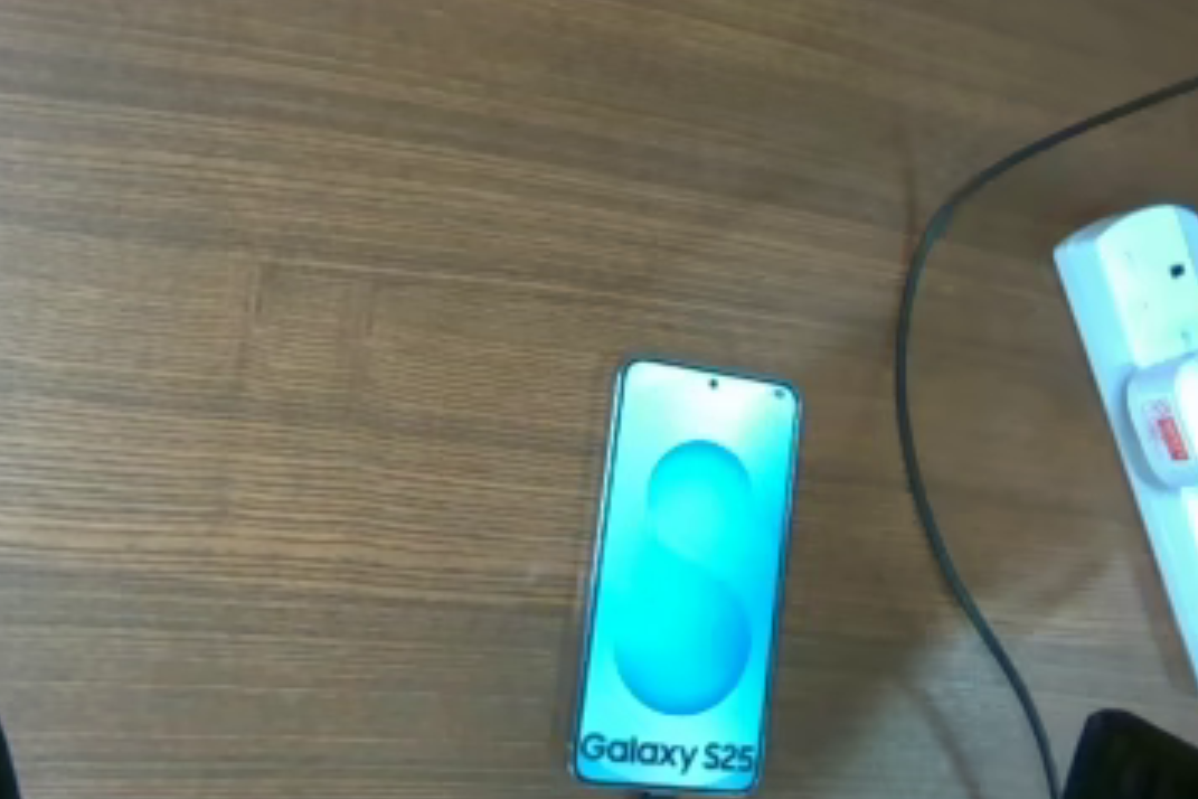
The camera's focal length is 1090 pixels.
Q: I'm about to grab the phone. How wide is it?
A: 6.8 cm
Q: Please estimate the real-world length of the phone, taking its longest visible dimension.
A: 14.6 cm
Q: Please tell me the depth of the phone as seen from the camera.
A: 37.7 cm
Q: I'm wondering how far the white adapter located at <1189, 367> is from the phone located at <679, 629>.
A: 21.8 cm
